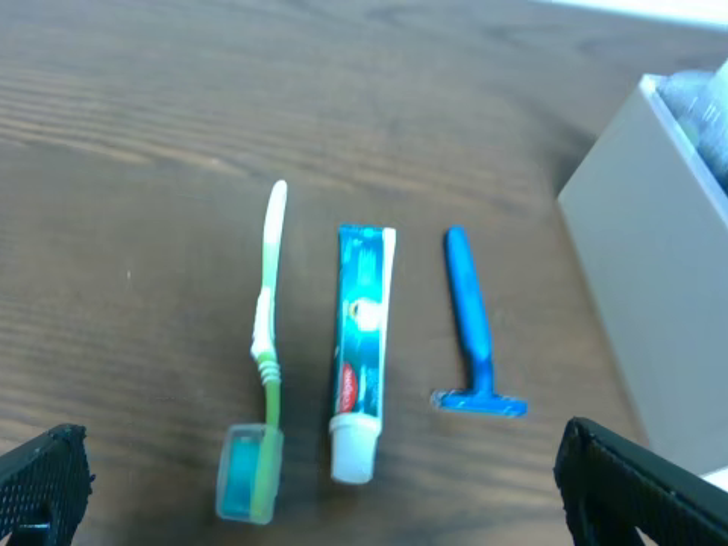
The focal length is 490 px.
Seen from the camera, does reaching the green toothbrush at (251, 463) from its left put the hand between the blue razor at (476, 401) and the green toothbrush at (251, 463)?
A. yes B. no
B.
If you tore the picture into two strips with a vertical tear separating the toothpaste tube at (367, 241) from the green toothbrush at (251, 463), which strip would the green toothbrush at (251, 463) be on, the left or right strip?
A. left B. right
A.
